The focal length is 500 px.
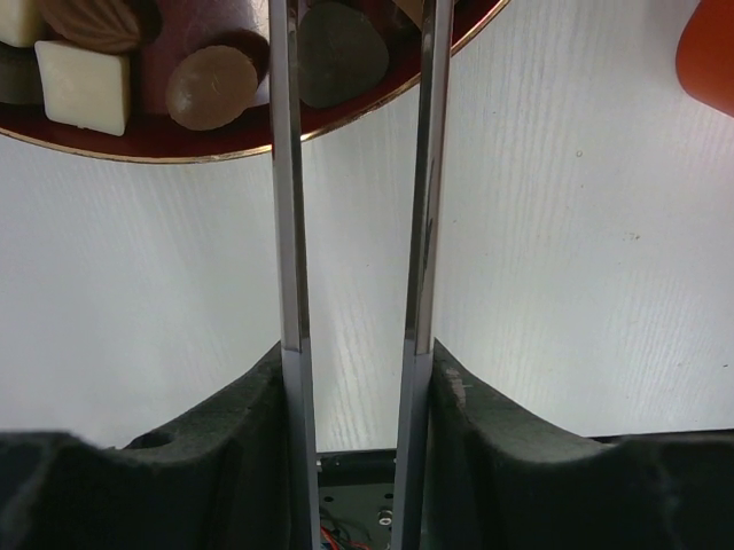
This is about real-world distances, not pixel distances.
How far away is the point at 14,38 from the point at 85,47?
22mm

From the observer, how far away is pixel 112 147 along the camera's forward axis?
6.98 inches

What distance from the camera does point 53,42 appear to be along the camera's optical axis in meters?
0.163

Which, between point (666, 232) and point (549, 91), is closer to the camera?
point (549, 91)

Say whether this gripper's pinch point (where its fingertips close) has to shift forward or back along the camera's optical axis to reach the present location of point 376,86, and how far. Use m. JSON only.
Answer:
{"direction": "forward", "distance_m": 0.019}

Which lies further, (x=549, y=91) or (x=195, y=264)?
(x=195, y=264)

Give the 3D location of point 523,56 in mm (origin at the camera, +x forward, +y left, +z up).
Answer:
(184, -58, 81)

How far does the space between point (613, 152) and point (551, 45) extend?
0.175ft

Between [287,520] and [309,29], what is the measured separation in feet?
0.464

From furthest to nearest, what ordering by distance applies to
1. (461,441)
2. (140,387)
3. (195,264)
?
1. (140,387)
2. (195,264)
3. (461,441)

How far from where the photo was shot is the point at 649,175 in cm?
21.0

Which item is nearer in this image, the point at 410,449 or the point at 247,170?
the point at 410,449

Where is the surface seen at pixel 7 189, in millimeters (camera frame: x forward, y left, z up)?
(215, 158, 38)

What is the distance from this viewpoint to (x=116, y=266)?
0.778ft

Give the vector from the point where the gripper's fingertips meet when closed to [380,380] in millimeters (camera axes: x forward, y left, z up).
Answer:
(131, -10, -41)

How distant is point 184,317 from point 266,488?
7.47 inches

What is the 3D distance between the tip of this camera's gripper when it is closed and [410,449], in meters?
0.048

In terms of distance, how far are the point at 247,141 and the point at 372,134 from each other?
0.052 meters

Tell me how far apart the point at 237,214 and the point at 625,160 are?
16.8cm

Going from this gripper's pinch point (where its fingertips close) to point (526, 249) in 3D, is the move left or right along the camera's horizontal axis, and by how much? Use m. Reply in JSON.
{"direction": "right", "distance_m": 0.077}

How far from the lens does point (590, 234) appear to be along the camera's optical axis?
0.226m

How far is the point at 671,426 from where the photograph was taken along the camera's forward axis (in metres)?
0.302

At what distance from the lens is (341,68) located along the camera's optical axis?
16.5 cm

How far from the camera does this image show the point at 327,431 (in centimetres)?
30.5

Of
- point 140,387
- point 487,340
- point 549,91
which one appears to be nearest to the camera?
point 549,91

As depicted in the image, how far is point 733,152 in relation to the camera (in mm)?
205

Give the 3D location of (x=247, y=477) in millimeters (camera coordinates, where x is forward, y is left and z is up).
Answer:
(68, 17, -28)
